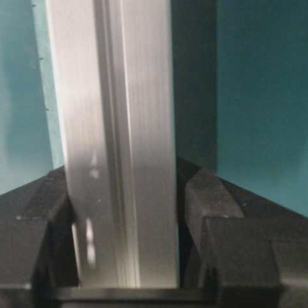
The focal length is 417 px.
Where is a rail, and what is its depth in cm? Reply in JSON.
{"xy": [110, 96], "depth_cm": 10.7}
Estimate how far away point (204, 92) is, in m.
0.16
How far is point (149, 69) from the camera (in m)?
0.10
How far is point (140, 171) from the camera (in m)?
0.11
